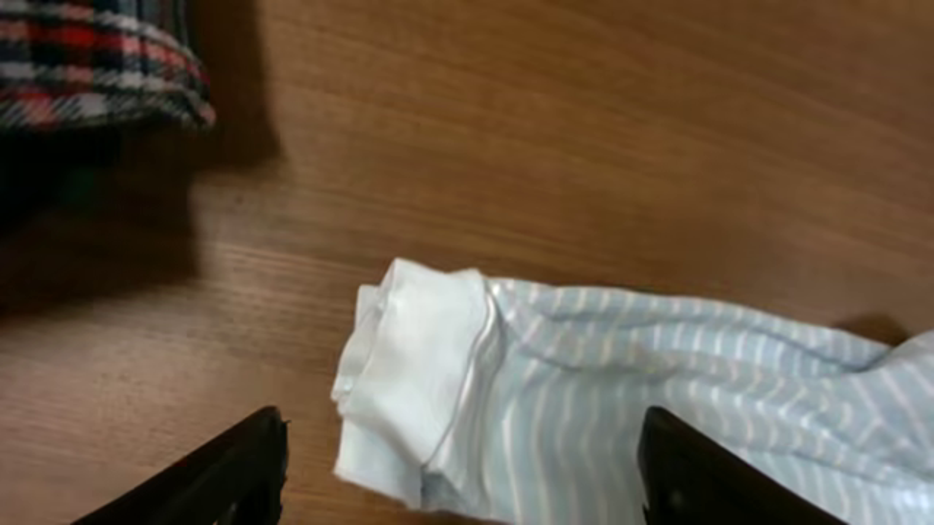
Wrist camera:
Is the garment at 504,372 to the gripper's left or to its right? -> right
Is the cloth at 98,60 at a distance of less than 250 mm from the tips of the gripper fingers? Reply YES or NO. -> YES
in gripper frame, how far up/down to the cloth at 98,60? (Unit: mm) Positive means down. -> -66
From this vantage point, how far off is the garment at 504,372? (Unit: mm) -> 181
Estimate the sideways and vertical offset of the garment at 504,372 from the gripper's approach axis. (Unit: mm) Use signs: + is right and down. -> (14, 45)
